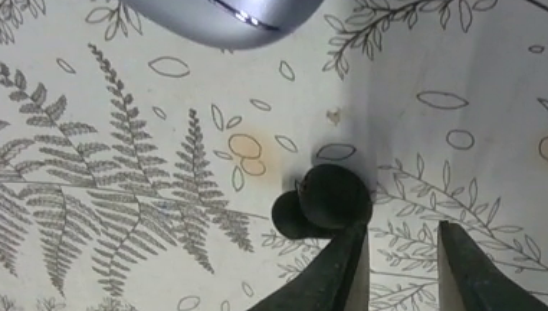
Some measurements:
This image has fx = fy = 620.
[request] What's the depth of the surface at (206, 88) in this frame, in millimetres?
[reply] 159 millimetres from the camera.
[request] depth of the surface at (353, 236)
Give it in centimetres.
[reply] It's about 13.0 centimetres away.
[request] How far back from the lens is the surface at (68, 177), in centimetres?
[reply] 19.9 centimetres or so.
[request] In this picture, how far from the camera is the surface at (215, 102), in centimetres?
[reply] The depth is 16.1 centimetres.
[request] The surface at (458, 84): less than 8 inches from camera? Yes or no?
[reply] yes
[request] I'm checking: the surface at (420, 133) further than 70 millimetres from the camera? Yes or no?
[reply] yes
